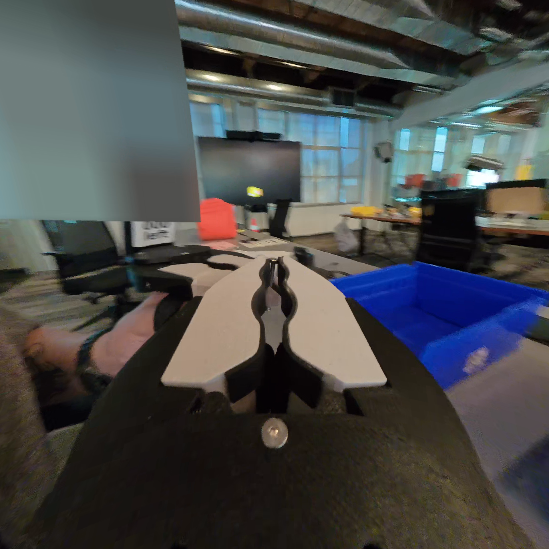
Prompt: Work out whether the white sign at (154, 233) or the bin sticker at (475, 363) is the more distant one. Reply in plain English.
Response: The bin sticker is the more distant one.

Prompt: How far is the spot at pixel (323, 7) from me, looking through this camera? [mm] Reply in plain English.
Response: Close to 2377 mm.

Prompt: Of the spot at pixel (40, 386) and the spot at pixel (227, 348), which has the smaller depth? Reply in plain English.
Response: The spot at pixel (227, 348) is closest.

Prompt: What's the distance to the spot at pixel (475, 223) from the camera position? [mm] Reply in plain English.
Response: Somewhere near 1668 mm.

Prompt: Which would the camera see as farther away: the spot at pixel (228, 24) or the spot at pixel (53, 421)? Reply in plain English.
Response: The spot at pixel (228, 24) is further away.

